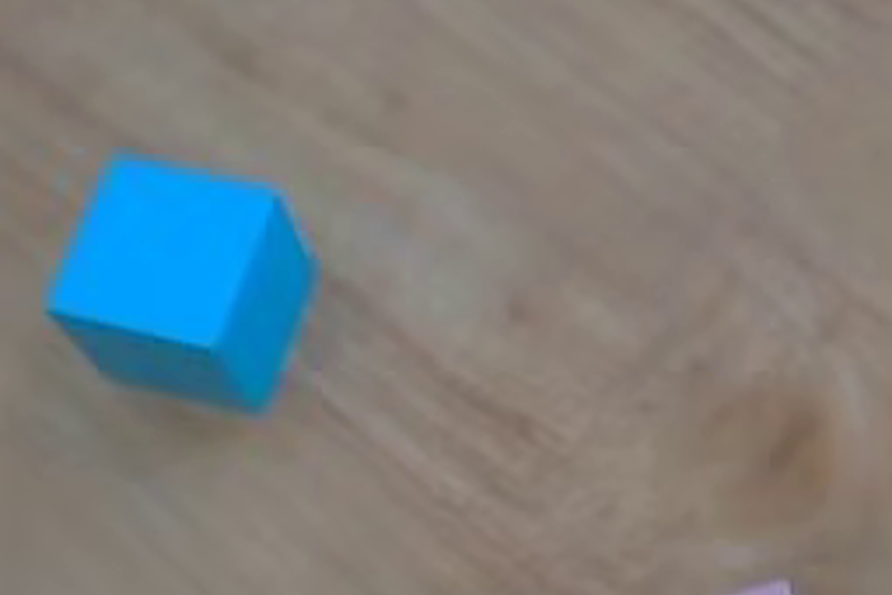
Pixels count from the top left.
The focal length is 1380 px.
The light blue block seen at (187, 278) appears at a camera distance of 9 inches.
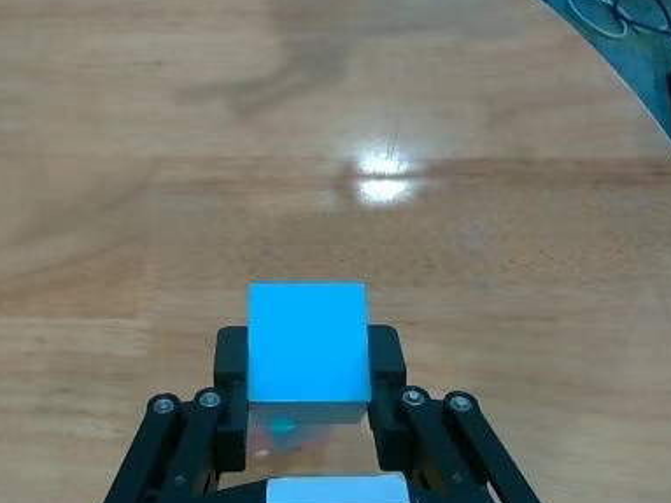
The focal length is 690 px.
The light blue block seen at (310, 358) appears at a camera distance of 7 inches.
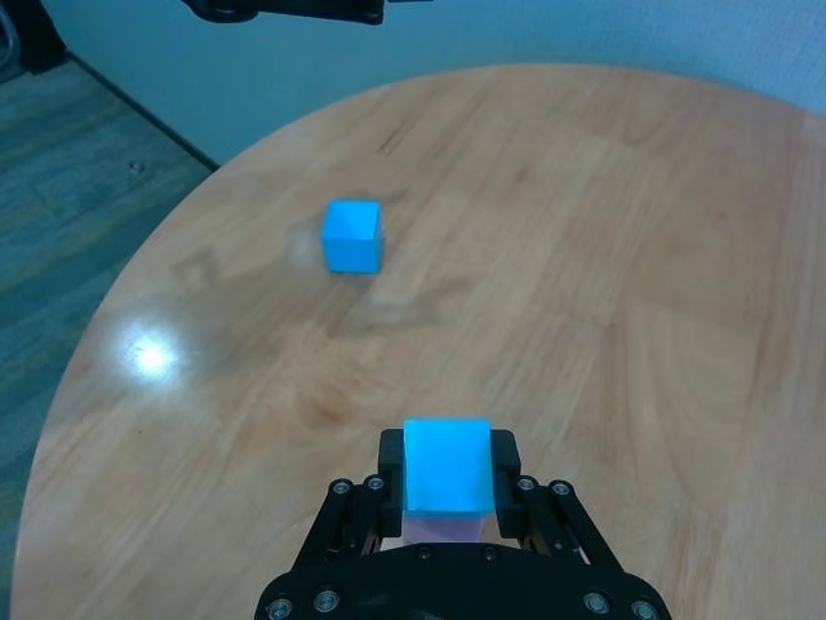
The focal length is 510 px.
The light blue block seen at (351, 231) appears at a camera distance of 11 inches.
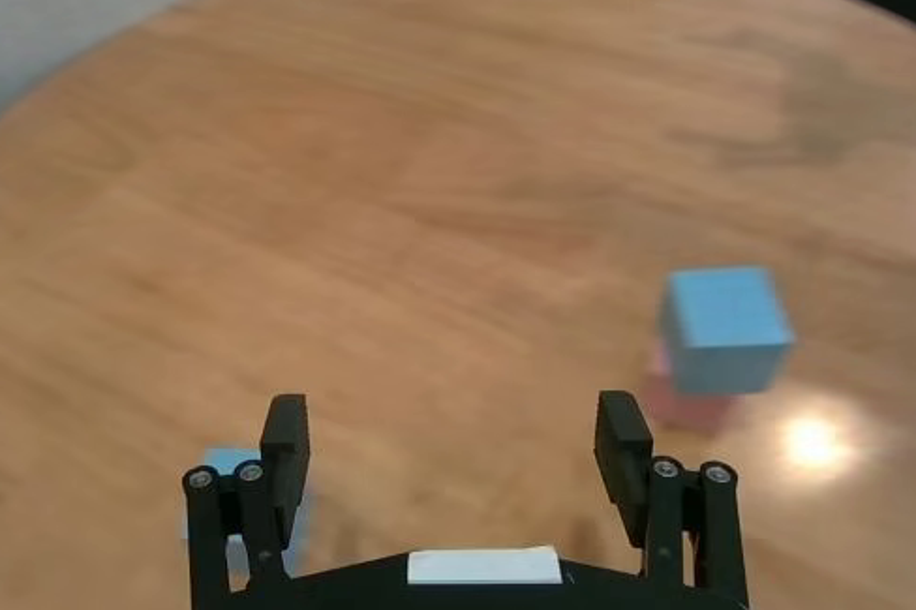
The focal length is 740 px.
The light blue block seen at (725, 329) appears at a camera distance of 9 inches.
